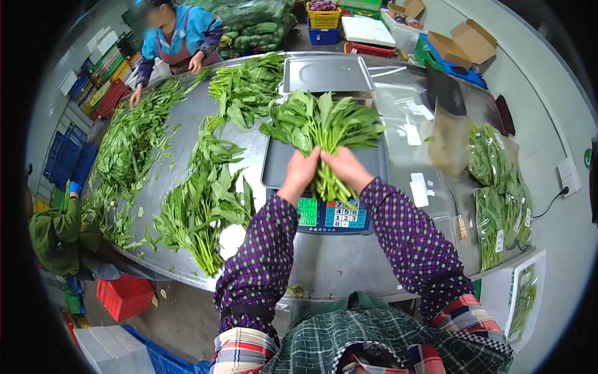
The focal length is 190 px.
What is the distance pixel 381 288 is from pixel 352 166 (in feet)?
1.324

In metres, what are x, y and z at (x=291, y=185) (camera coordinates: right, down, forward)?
(-0.047, 0.008, 0.375)

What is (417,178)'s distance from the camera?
0.633 meters

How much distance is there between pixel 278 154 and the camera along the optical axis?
51.9 centimetres

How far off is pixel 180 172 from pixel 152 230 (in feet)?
0.896

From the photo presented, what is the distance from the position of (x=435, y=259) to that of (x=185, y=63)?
4.522ft

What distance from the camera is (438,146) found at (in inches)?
26.94

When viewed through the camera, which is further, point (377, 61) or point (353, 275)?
point (377, 61)

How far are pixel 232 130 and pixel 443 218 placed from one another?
2.885 feet

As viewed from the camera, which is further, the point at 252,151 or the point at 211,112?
the point at 211,112

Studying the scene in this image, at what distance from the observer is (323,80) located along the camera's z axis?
67.4 centimetres

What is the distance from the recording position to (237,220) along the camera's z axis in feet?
1.698

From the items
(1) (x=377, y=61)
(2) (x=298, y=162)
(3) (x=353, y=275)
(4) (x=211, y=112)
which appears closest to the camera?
(2) (x=298, y=162)

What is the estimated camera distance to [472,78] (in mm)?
921

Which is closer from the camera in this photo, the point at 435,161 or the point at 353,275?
the point at 353,275

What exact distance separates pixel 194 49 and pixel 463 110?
1.586 meters

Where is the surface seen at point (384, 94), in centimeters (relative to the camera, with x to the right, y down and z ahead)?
(32.4, -40.5, 78.4)

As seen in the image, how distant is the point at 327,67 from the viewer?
0.693 metres

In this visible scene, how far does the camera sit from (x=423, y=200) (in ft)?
1.952

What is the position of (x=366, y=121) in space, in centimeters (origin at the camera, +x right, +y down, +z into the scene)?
(14.4, -17.0, 50.9)

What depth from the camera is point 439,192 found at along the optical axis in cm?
62.2

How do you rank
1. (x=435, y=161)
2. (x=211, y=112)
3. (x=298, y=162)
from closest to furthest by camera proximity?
1. (x=298, y=162)
2. (x=435, y=161)
3. (x=211, y=112)

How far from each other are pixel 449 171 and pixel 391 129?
0.310 metres
